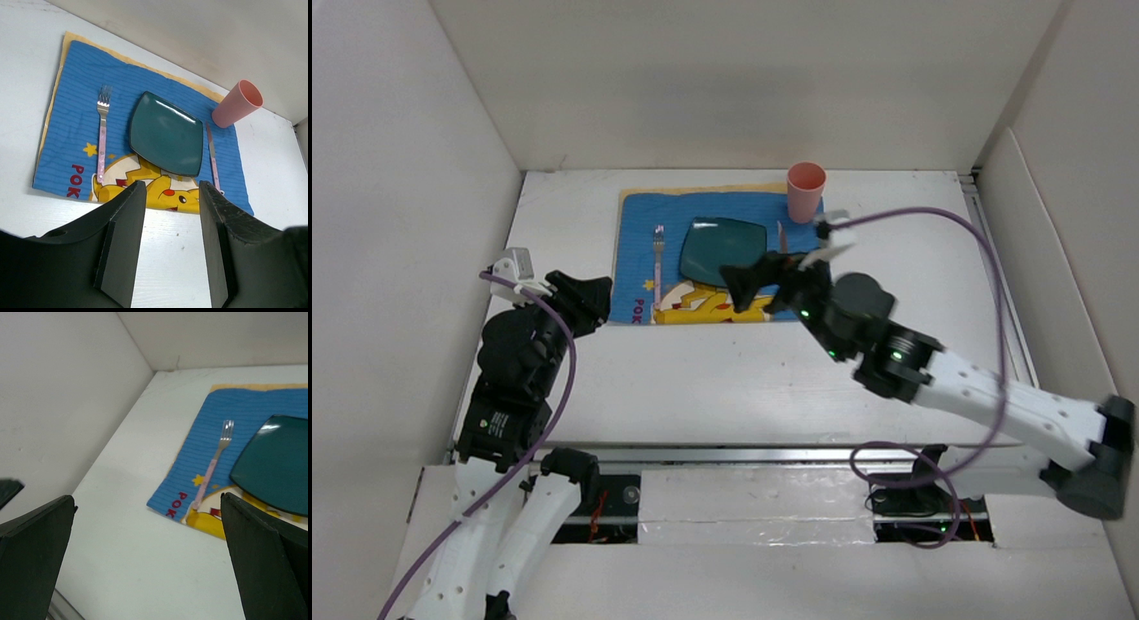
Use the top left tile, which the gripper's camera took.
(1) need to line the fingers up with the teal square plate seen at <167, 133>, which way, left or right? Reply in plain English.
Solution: Relative to the end effector, the teal square plate seen at <167, 133> falls on the left.
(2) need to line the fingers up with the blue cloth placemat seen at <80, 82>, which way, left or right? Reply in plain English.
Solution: Relative to the end effector, the blue cloth placemat seen at <80, 82> falls on the left.
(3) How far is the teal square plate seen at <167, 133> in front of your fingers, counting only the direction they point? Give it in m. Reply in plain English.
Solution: Only counting the approach direction, the teal square plate seen at <167, 133> is forward of the fingertip plane by 0.322 m.
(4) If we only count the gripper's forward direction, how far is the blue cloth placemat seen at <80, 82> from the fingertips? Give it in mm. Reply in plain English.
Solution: Measured along the approach axis, the fingertips are short of the blue cloth placemat seen at <80, 82> by 352 mm.
